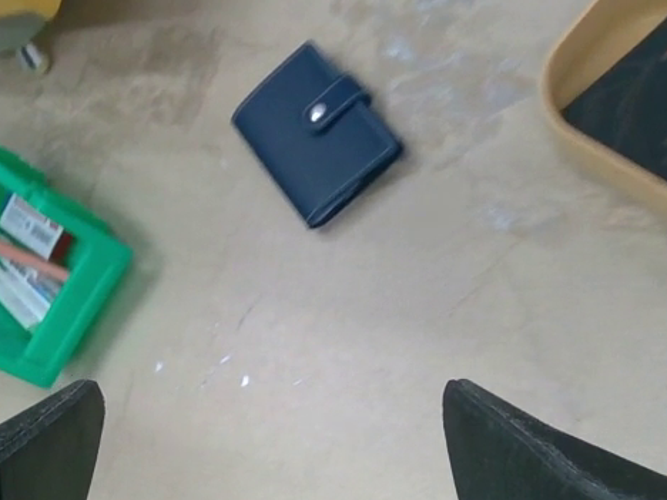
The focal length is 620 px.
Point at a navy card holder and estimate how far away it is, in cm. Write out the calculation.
Location: (322, 141)
Opposite edges: (270, 173), (365, 89)
Size in pixels = sqrt((365 - 270)^2 + (173 - 89)^2) = 127 px
Physical size ≈ 7.8 cm
Depth = focal length * physical size / size in pixels = 620 * 7.8 / 127 = 38.1 cm
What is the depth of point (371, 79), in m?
0.40
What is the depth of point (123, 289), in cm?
46.3
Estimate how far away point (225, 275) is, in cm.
42.6
